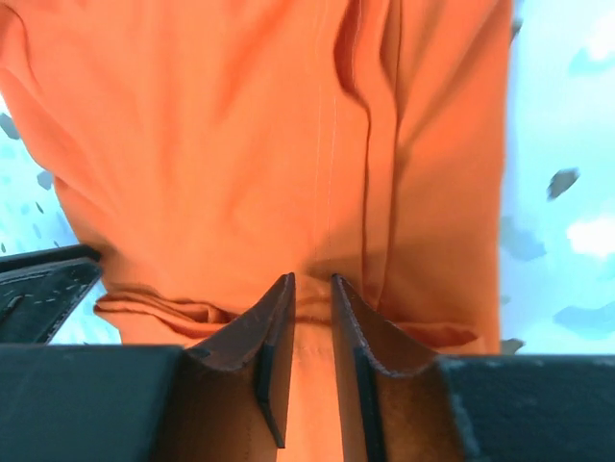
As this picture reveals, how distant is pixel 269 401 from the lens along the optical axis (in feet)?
0.29

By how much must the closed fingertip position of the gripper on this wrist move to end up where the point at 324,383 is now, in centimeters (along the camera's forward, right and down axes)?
(1.9, 0.5, 4.7)

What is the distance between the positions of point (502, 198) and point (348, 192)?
0.168ft

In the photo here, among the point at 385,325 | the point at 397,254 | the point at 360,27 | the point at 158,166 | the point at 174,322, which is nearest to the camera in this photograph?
the point at 385,325

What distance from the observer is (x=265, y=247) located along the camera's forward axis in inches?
6.24

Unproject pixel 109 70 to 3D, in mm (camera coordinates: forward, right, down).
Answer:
(169, -93, -75)

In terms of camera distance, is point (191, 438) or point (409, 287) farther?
point (409, 287)

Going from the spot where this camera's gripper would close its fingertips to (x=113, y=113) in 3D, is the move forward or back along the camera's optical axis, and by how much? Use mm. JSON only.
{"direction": "forward", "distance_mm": 25}

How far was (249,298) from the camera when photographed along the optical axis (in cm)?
17.5

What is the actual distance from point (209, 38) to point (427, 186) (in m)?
0.09

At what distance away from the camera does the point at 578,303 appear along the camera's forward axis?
12.6 cm

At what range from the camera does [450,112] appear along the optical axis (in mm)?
117

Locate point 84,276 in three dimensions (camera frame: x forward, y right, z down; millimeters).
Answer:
(201, -124, 21)

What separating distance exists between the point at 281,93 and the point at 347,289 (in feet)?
0.24

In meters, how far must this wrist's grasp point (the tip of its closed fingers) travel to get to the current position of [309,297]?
0.01

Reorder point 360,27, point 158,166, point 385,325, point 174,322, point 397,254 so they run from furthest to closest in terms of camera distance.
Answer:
point 174,322
point 158,166
point 397,254
point 360,27
point 385,325

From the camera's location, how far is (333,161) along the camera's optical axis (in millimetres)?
134

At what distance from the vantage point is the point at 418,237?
133 mm

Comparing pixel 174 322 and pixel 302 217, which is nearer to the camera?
pixel 302 217

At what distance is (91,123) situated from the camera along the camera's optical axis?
0.18 m

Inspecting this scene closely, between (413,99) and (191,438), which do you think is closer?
(191,438)

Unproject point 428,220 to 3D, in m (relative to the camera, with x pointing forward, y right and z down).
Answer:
(0.130, 0.039, -0.006)

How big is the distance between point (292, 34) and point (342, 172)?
49 millimetres

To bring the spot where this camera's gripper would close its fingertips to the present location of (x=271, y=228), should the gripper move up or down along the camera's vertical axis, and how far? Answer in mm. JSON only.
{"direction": "up", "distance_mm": 21}

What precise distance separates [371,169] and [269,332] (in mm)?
66

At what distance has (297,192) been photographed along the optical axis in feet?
0.47

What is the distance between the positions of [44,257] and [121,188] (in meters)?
0.06
